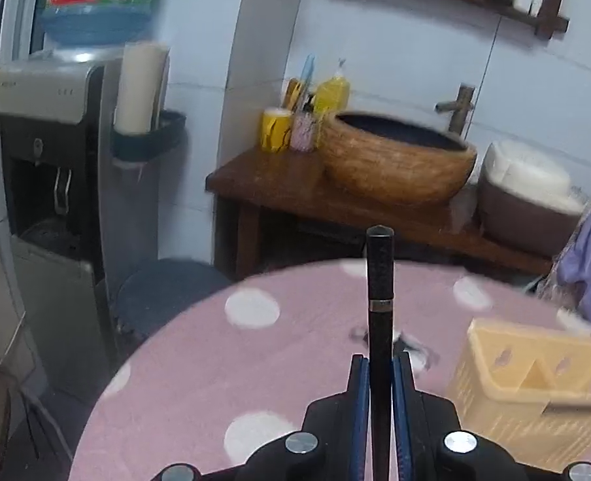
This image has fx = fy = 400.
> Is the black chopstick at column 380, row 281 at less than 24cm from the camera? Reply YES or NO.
YES.
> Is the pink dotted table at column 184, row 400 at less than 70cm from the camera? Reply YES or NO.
YES.
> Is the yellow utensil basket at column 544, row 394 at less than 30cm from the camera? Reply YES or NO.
YES.
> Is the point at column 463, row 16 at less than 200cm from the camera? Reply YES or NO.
YES.
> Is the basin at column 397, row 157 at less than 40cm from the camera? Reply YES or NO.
NO.
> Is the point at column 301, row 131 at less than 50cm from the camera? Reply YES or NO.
NO.
